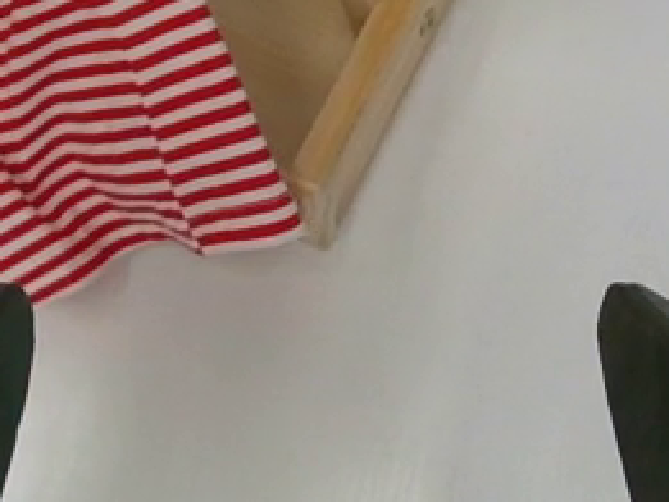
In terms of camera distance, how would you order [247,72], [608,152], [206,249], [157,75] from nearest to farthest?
[157,75] < [206,249] < [608,152] < [247,72]

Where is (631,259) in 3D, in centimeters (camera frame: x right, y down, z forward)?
(12.4, 0.3, 41.9)

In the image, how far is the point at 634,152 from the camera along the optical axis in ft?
1.411

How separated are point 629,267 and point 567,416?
0.067m

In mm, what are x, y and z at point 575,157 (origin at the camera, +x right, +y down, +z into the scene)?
(105, -41, 434)

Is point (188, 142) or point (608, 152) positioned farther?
point (608, 152)

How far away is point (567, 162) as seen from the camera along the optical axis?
1.425ft

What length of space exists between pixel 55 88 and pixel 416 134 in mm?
158

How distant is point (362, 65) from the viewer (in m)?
0.408

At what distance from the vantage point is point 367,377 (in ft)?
1.402

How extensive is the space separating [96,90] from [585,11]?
0.221 m

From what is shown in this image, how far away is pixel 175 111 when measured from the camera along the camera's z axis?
1.240ft

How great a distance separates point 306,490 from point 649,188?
0.191 meters

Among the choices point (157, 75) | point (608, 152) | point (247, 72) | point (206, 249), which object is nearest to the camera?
point (157, 75)

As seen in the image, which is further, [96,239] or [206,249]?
[96,239]

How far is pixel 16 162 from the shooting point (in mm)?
421

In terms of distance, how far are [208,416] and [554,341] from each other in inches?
5.87

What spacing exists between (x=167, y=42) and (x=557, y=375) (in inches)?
8.02

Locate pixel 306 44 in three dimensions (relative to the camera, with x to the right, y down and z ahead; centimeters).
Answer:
(-1.3, -9.7, 46.7)

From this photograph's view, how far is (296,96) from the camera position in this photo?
46.0 centimetres

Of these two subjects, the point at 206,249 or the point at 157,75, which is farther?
the point at 206,249

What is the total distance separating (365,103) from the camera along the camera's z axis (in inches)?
15.96

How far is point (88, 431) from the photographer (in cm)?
44.5
